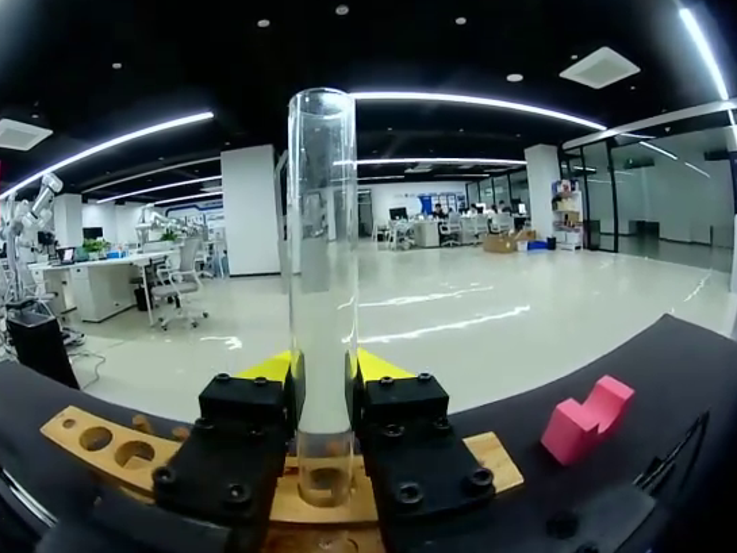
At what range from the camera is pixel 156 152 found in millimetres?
3716

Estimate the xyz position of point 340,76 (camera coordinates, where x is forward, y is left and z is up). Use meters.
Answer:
(2.803, 0.274, 2.383)

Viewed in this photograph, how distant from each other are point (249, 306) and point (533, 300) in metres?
3.23

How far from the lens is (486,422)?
0.719 ft

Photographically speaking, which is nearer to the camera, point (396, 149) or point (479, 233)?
point (396, 149)

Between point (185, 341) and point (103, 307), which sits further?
point (103, 307)

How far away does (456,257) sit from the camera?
518.6cm

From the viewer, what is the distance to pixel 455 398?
1469 millimetres

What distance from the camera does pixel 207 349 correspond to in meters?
2.02

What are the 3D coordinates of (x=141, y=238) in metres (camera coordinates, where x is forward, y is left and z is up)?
(3.434, 3.549, 0.518)

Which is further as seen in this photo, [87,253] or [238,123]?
[238,123]

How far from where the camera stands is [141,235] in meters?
3.43

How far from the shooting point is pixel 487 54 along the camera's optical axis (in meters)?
2.40

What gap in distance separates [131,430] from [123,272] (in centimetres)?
396.5

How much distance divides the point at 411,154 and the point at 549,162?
3202 mm

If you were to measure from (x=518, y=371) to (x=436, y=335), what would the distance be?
2.563ft

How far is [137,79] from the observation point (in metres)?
1.67
